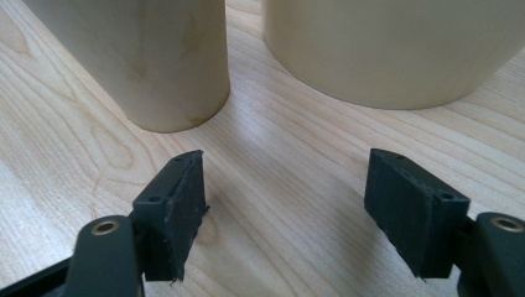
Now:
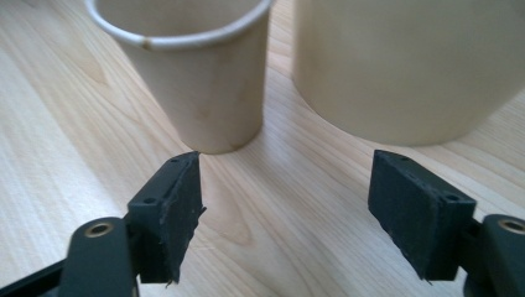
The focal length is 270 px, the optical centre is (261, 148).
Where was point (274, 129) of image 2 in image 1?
[244, 98]
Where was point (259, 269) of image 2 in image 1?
[230, 274]
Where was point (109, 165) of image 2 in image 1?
[30, 154]
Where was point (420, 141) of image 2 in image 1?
[420, 102]
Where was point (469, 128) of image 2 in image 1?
[477, 83]
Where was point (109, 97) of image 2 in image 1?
[33, 70]
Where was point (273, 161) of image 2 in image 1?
[243, 136]
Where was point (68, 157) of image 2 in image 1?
out of view
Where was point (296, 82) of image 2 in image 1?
[268, 41]
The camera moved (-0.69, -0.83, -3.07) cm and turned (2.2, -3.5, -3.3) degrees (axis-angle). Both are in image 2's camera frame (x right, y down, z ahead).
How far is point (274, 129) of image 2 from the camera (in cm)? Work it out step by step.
Same point in image 1: (244, 98)
Lens distortion: small
With the camera's turn undone = (244, 98) rotated by (-2.2, 3.5, 3.3) degrees = (263, 108)
Disparity in y = 108 - 129 = -21 px
Pixels from centre = 108 - 148 = -40 px
Depth = (focal length × move down - pixels from centre × move ahead) / disparity = (270 × (-0.83) - (-40) × (-3.07)) / (-21) = (-224.1 - 122.8) / (-21) = -346.9 / (-21) = 16.5 cm
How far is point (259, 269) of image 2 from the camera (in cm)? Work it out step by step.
Same point in image 1: (230, 274)
Lens distortion: small
With the camera's turn undone = (230, 274) rotated by (-2.2, 3.5, 3.3) degrees = (239, 284)
Disparity in x = 239 - 259 = -20 px
Pixels from centre = 239 - 261 = -22 px
Depth = (focal length × move right - pixels from centre × move ahead) / disparity = (270 × (-0.69) - (-22) × (-3.07)) / (-20) = (-186.3 - 67.54) / (-20) = -253.84 / (-20) = 12.7 cm
